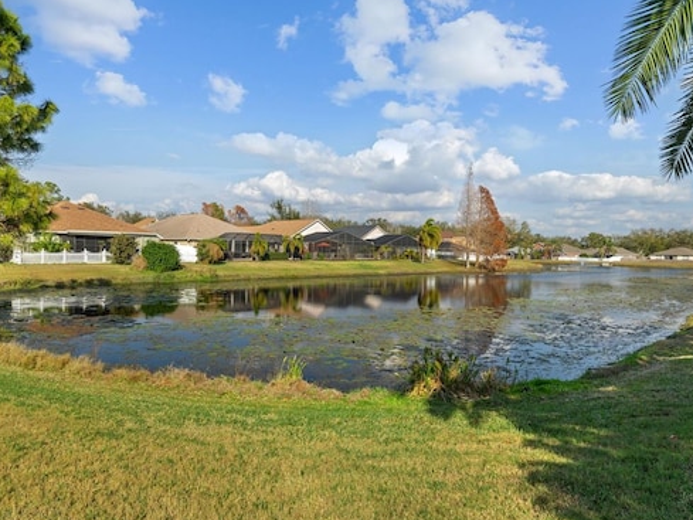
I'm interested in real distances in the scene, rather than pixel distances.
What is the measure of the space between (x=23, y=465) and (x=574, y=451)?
17.7 feet

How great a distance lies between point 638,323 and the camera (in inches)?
876

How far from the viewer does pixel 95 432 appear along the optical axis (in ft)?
18.0

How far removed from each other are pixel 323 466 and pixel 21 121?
11611 millimetres

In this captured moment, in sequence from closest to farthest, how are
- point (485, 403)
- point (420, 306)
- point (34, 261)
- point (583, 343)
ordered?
1. point (485, 403)
2. point (583, 343)
3. point (420, 306)
4. point (34, 261)

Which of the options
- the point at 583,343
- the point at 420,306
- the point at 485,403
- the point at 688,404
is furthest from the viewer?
the point at 420,306

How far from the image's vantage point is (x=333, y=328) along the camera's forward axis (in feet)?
63.4

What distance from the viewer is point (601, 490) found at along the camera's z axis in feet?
13.8

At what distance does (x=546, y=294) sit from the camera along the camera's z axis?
36.2m

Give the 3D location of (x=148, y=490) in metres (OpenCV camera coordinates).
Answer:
(-1.66, 1.93, 4.14)

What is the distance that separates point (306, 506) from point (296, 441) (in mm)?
1898

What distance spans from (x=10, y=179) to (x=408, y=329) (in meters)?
13.9

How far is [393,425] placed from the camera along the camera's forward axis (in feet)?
22.7

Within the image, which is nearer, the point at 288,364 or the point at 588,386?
the point at 588,386

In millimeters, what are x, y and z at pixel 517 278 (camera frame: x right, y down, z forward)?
(18707, 1993, 55079)

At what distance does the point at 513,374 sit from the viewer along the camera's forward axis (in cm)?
1269

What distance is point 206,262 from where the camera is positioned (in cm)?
4371

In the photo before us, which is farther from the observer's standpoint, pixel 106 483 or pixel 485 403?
pixel 485 403

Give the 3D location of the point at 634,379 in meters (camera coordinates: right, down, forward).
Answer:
(5.73, 2.37, 10.17)

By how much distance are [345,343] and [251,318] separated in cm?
652

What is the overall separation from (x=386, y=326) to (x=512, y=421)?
13.0m

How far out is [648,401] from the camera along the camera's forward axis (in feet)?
25.0
